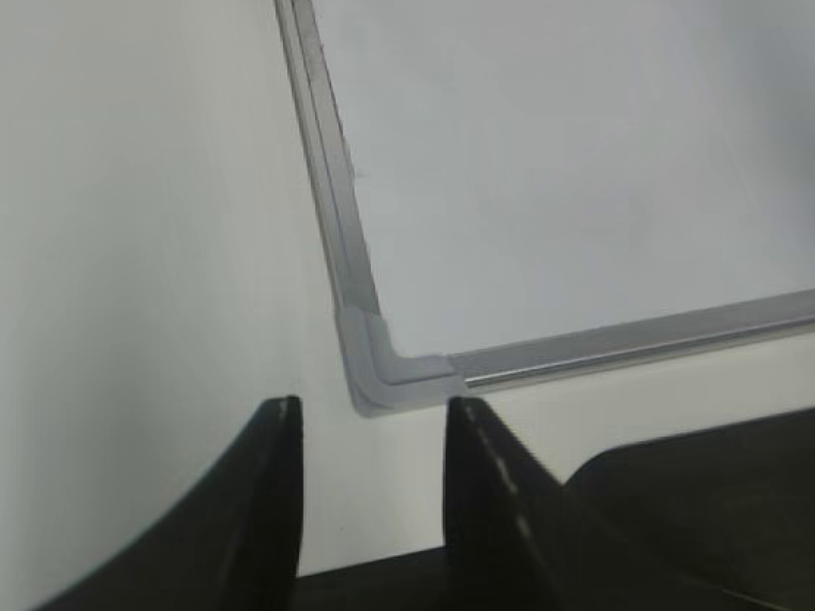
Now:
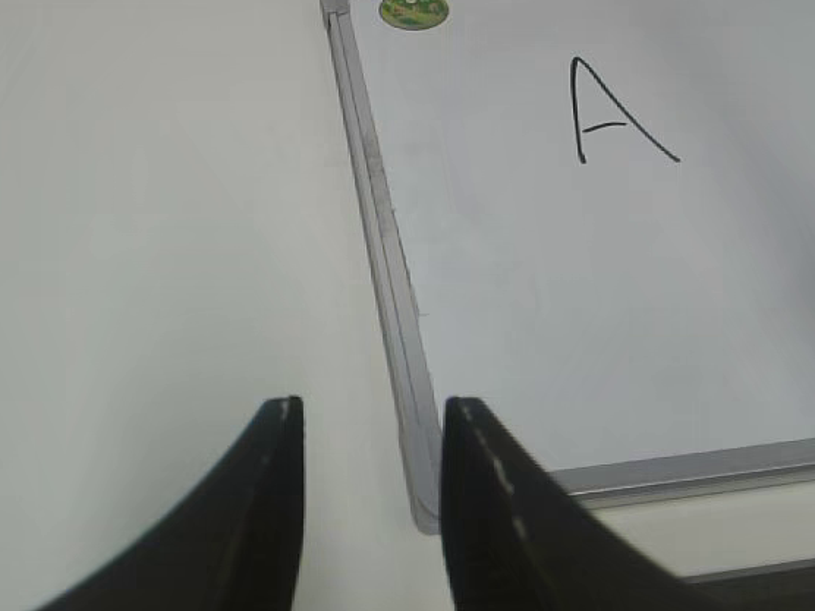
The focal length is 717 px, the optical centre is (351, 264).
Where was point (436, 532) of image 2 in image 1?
[375, 418]
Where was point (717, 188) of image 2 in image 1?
[687, 9]
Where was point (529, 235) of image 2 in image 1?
[478, 73]
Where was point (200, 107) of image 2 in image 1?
out of view
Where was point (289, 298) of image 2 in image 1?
[203, 160]
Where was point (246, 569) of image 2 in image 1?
on the gripper
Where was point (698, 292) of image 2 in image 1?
[659, 135]
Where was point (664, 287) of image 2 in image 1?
[623, 132]
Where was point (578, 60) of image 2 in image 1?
out of view
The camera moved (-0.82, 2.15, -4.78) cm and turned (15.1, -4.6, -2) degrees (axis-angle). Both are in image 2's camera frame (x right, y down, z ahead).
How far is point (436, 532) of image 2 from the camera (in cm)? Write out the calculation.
Match in image 1: (375, 418)
Lens distortion: small
Without the rotation = (375, 418) rotated by (-15.1, 4.6, 2) degrees = (429, 637)
Shift in y = 637 - 532 = 105 px
Pixels from centre = 637 - 264 = 373 px
Depth = (focal length × move down - pixels from centre × move ahead) / shift = (717 × 2.15 - 373 × (-4.78)) / 105 = (1541.55 - (-1782.94)) / 105 = 3324.49 / 105 = 31.7 cm
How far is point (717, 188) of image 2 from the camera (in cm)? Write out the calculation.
Match in image 1: (687, 9)
Lens distortion: small
Without the rotation = (687, 9) rotated by (-15.1, 4.6, 2) degrees = (745, 214)
Shift in x = 745 - 717 = 28 px
Pixels from centre = 745 - 351 = 394 px
Depth = (focal length × move right - pixels from centre × move ahead) / shift = (717 × (-0.82) - 394 × (-4.78)) / 28 = (-587.94 - (-1883.32)) / 28 = 1295.38 / 28 = 46.3 cm
